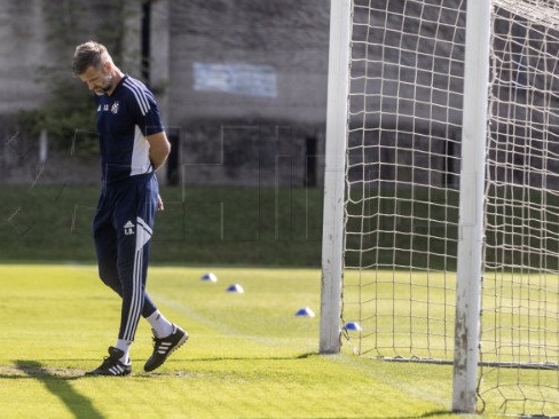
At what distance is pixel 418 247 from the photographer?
5666 cm

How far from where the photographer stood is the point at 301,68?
2771 inches

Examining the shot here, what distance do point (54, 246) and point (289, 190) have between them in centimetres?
1030

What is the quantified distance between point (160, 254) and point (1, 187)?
11.0m

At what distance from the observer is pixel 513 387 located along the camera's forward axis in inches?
667

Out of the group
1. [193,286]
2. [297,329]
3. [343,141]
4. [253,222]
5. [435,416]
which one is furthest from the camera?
[253,222]

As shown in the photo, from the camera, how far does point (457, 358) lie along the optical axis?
48.5ft

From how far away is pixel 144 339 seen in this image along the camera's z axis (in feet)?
73.3

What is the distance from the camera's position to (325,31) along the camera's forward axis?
229ft

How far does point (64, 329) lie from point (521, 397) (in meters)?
9.35

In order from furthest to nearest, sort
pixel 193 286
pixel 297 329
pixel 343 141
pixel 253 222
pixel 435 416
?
pixel 253 222 > pixel 193 286 > pixel 297 329 > pixel 343 141 > pixel 435 416

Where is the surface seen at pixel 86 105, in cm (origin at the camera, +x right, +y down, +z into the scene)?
(-502, -270, 6925)

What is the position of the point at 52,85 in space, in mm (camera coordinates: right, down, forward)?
(-5929, -3241, 69351)

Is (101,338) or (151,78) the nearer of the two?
(101,338)

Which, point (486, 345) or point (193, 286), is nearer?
point (486, 345)

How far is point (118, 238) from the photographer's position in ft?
56.7

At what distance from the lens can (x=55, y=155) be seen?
230 feet

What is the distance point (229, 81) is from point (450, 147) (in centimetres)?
754

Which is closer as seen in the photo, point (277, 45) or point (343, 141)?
point (343, 141)

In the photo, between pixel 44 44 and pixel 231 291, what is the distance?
3433cm

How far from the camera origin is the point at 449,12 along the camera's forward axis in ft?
210

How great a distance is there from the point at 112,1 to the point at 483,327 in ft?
149

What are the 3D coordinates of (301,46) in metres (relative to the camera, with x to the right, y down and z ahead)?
(0.59, -4.29, 70.06)
